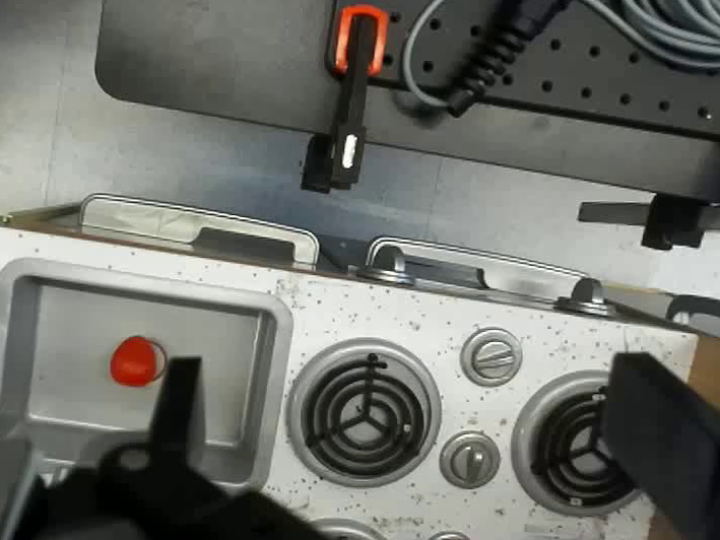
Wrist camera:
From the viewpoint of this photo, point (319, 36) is 573 millimetres away.
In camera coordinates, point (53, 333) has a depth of 675 millimetres.
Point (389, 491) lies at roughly 678 millimetres from the camera.
